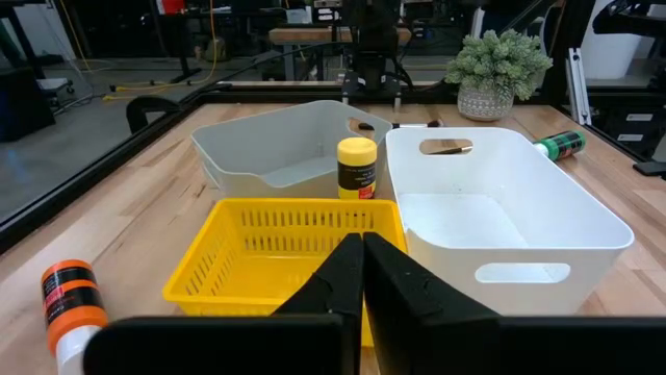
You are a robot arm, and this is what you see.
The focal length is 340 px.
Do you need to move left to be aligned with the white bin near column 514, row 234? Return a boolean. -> false
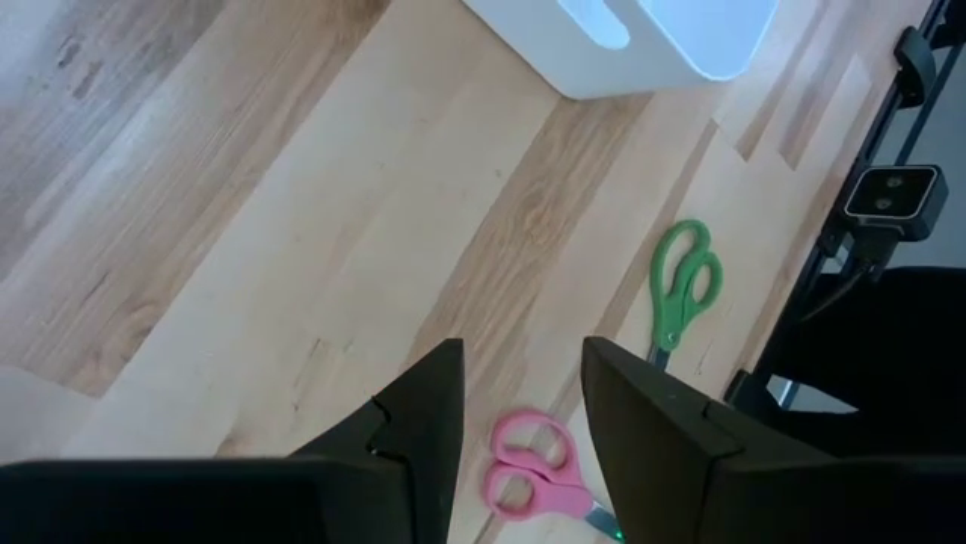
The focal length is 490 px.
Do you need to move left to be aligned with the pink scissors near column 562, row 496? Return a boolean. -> false
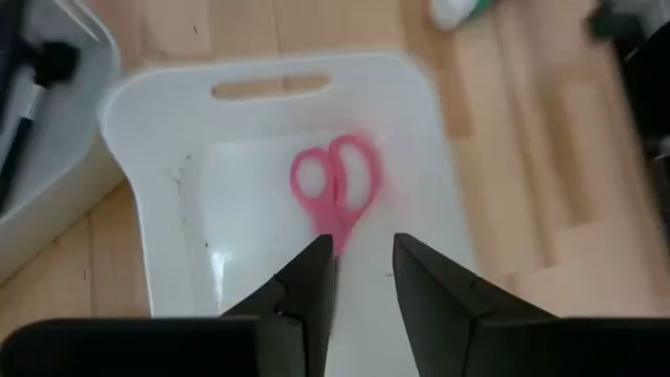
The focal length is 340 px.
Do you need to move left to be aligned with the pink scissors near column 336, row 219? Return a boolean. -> true
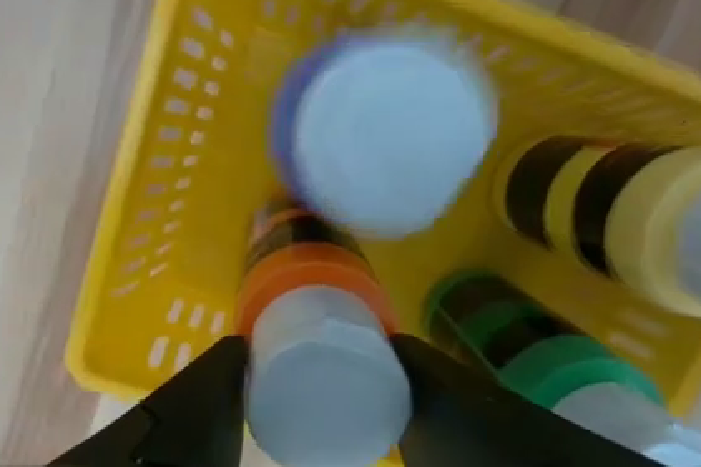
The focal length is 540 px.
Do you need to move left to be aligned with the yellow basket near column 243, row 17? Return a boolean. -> true
